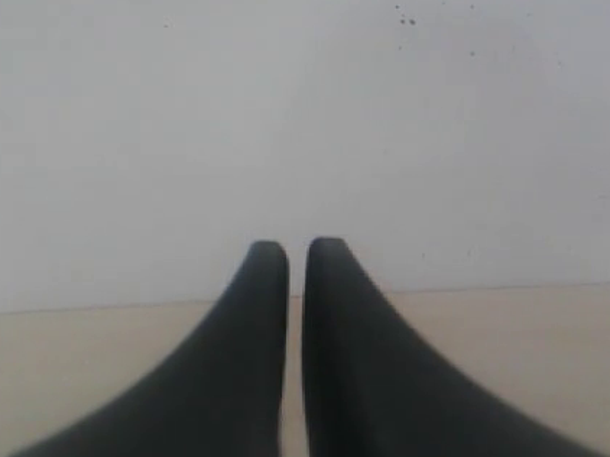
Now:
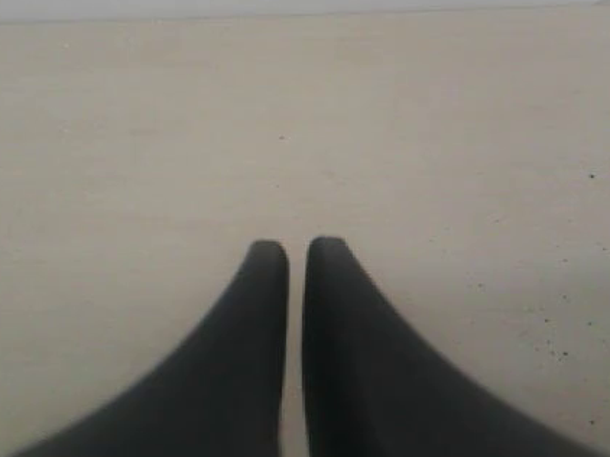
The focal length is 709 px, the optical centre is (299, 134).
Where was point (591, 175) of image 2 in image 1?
out of view
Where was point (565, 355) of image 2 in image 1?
out of view
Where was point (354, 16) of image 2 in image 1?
[451, 296]
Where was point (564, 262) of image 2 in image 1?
out of view
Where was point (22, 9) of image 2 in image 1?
[186, 294]
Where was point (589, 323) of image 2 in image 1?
out of view
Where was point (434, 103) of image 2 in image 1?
[525, 394]
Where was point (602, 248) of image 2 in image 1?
out of view
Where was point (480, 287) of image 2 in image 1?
out of view
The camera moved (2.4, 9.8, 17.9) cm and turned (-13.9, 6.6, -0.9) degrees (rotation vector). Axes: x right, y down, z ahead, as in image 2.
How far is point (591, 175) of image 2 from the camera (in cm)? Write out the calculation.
Match in image 1: out of view, so can't triangulate
Estimated depth: about 45.9 cm
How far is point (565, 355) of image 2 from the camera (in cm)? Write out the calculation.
Match in image 1: out of view, so can't triangulate
Estimated depth: about 33.7 cm
